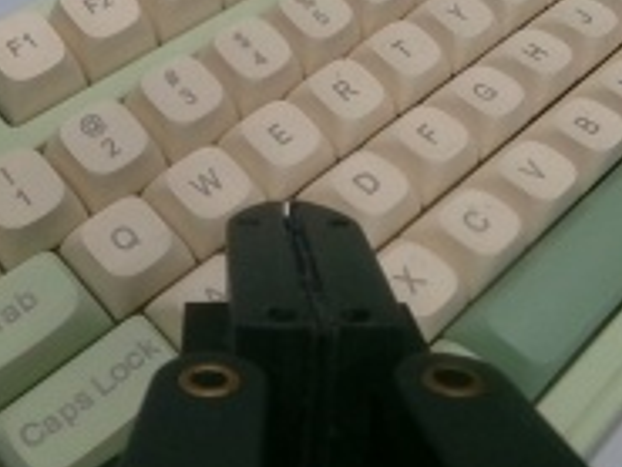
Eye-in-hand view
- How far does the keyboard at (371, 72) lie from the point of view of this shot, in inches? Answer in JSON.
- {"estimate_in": 6.3}
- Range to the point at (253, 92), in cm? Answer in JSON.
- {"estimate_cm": 14.9}
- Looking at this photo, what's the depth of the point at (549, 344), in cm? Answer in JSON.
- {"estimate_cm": 13.2}
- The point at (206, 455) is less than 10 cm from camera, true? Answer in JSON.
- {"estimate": true}
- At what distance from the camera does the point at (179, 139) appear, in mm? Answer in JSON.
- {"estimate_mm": 139}
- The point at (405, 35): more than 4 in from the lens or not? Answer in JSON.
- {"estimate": true}
